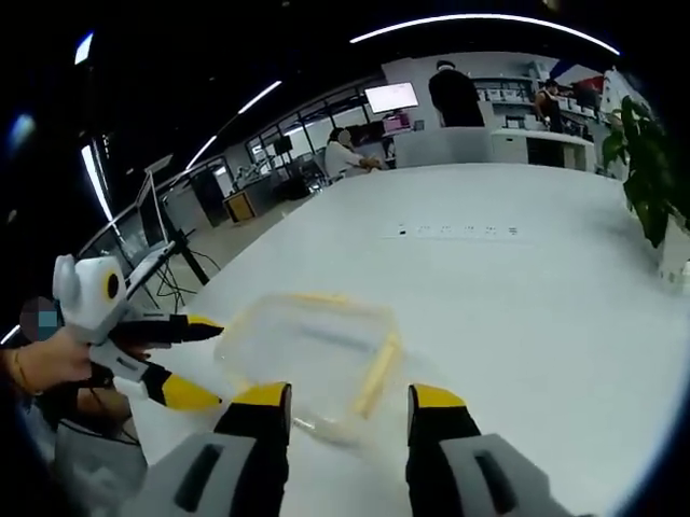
Question: is the spot at pixel (x=259, y=404) behind the spot at pixel (x=250, y=151) depth-wise
Options: No | Yes
Answer: No

Question: How far do you reckon the spot at pixel (x=250, y=151) is from the spot at pixel (x=369, y=354)?
Options: 9.0 m | 6.1 m
Answer: 6.1 m

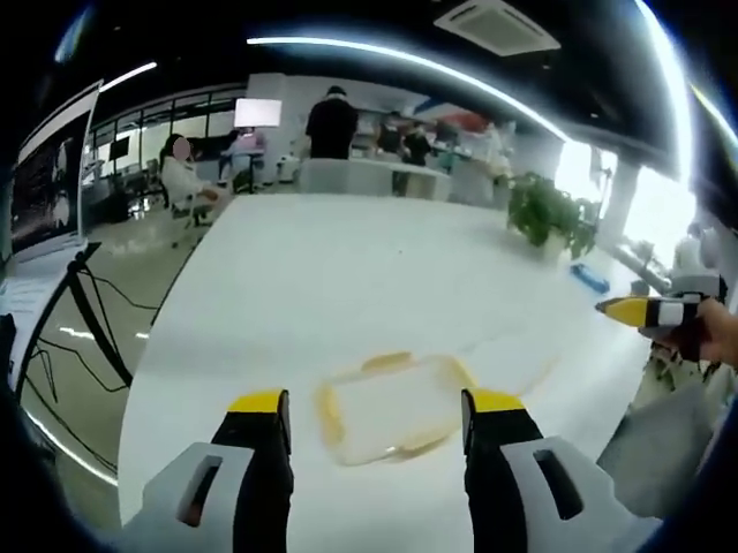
Question: is the spot at pixel (x=182, y=271) behind the spot at pixel (x=551, y=266) depth-wise
Options: Yes | No
Answer: No

Question: How far do you reckon the spot at pixel (x=551, y=266) is from the spot at pixel (x=182, y=271)?
Options: 2.0 m | 1.1 m
Answer: 1.1 m

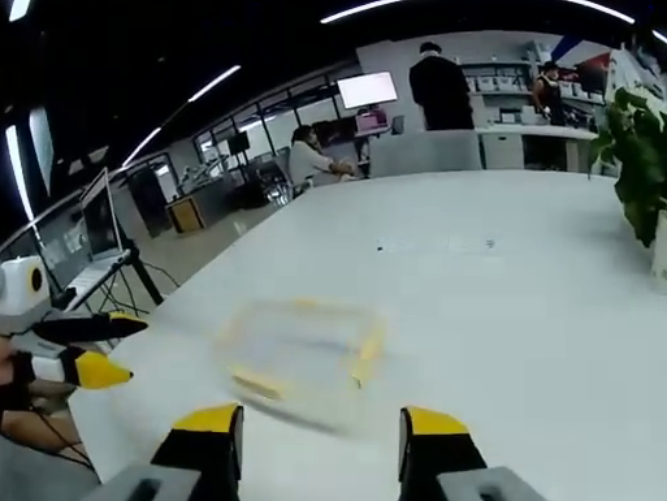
Question: is the spot at pixel (x=319, y=228) behind the spot at pixel (x=340, y=280) depth-wise
Options: No | Yes
Answer: Yes

Question: How far do you reckon the spot at pixel (x=340, y=280) is from the spot at pixel (x=268, y=109)?
Options: 5.0 m | 9.7 m
Answer: 5.0 m

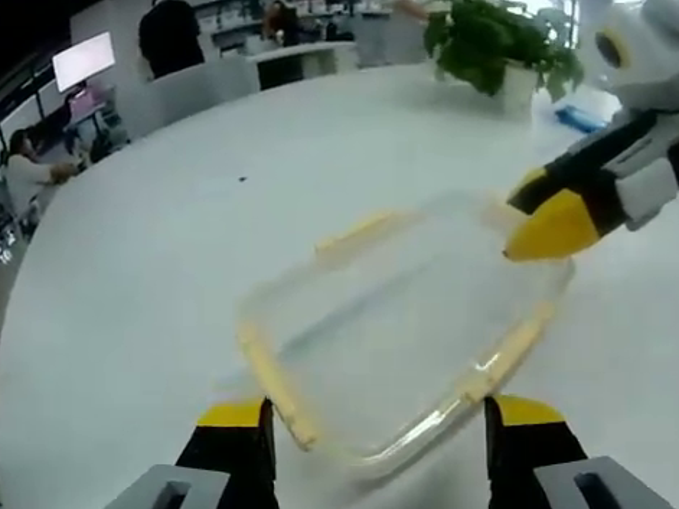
Question: is the spot at pixel (x=378, y=462) behind the spot at pixel (x=353, y=224) depth-wise
Options: Yes | No
Answer: No

Question: How far do you reckon the spot at pixel (x=378, y=462) is from the spot at pixel (x=450, y=134)?
Options: 0.3 m | 0.7 m | 0.2 m | 0.5 m
Answer: 0.5 m

